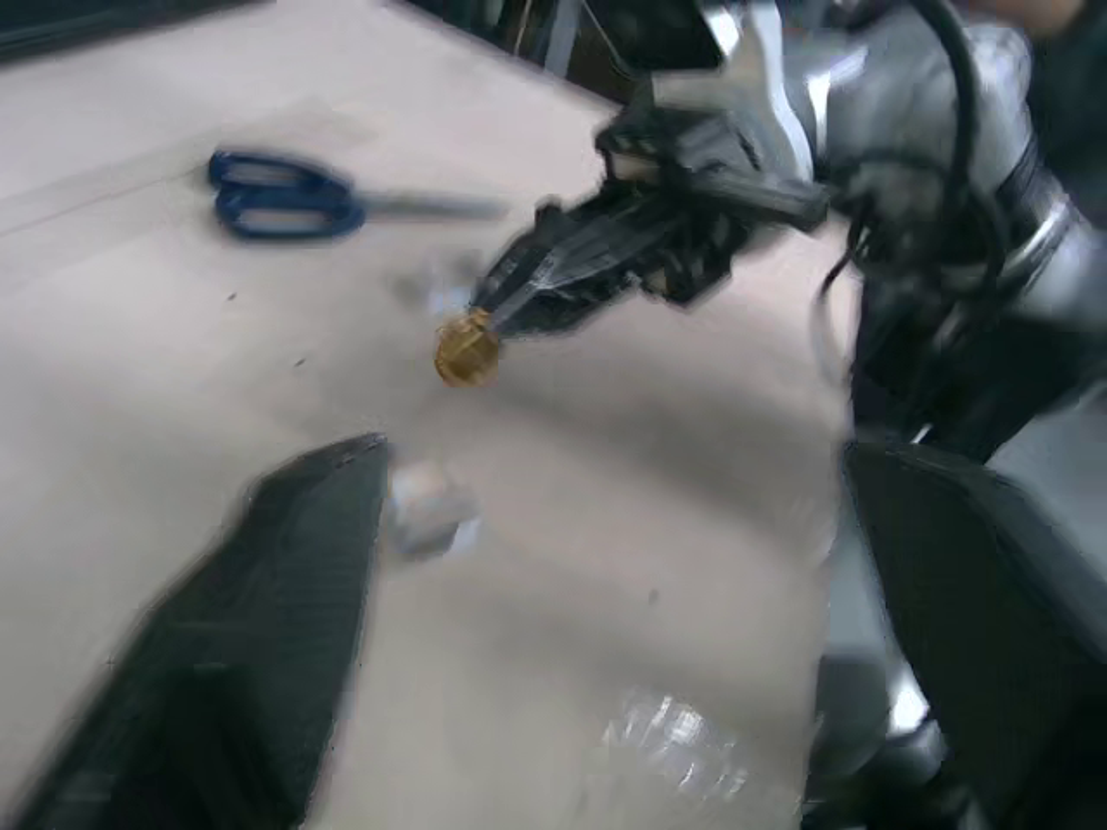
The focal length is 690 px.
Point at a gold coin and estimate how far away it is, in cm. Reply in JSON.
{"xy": [464, 351], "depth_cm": 19.1}
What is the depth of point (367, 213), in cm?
38.2
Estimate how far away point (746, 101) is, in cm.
21.2
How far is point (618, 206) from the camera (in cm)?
21.4
